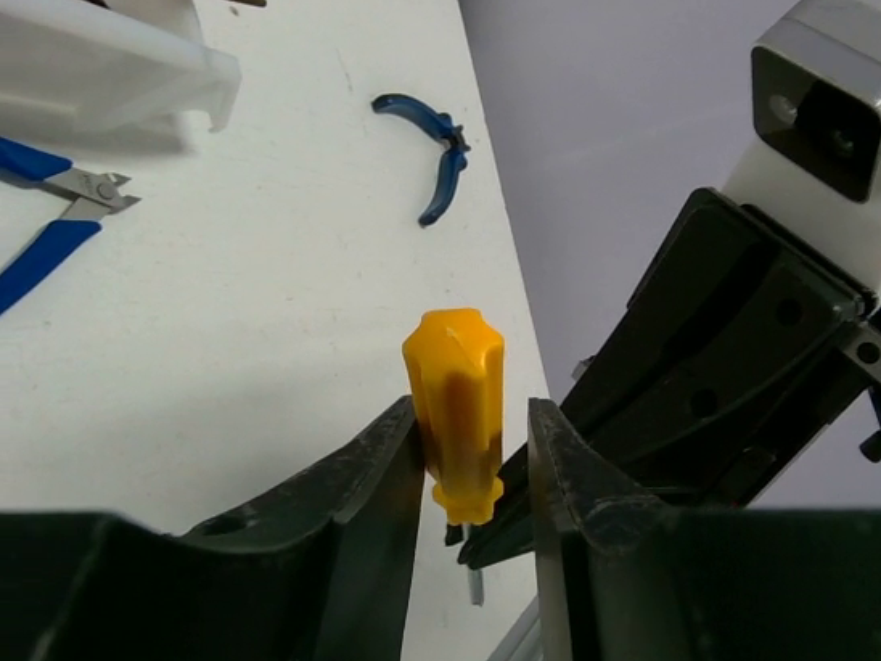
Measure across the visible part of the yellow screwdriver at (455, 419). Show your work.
True span ≈ 1.7 cm
Edge pixels: (417, 419), (502, 419)
Span in pixels = 502 - 417 = 85 px
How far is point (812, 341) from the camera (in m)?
0.16
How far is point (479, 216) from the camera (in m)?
0.67
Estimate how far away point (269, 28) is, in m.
0.41
